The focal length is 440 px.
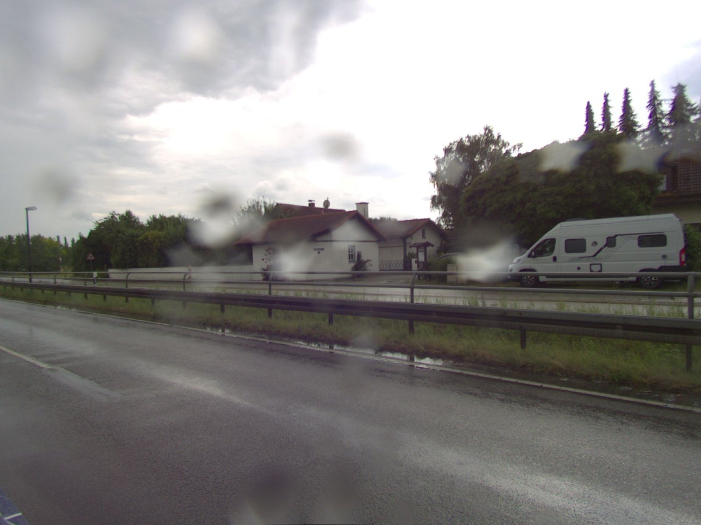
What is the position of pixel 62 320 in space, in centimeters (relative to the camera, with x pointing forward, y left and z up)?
(1250, 857, -167)

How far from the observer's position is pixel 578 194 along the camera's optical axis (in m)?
19.7

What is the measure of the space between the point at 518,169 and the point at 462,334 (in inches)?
631

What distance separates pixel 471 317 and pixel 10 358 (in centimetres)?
759

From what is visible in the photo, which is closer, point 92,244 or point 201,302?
point 201,302

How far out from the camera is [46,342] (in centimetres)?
851

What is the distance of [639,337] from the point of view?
5795mm

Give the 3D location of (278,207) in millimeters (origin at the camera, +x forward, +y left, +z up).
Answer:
(43974, 7359, 5415)

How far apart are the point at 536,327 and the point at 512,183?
55.5 ft

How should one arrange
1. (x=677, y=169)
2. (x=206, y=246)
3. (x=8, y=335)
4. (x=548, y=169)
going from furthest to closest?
(x=206, y=246) → (x=677, y=169) → (x=548, y=169) → (x=8, y=335)

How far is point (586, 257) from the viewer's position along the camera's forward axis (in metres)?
17.2

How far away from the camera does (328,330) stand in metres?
8.92

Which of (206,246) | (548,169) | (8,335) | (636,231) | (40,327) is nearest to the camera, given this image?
(8,335)

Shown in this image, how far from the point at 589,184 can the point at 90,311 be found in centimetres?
2076

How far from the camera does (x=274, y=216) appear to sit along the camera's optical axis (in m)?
38.0

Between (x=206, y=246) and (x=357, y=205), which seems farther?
(x=357, y=205)

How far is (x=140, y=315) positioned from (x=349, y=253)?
19.4 m

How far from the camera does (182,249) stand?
112ft

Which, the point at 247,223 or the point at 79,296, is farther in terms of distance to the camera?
the point at 247,223

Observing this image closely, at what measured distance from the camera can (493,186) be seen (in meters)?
22.4

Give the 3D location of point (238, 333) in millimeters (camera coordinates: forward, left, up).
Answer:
(9905, 2583, -1592)

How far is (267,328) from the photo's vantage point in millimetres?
9594

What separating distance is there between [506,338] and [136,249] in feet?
120
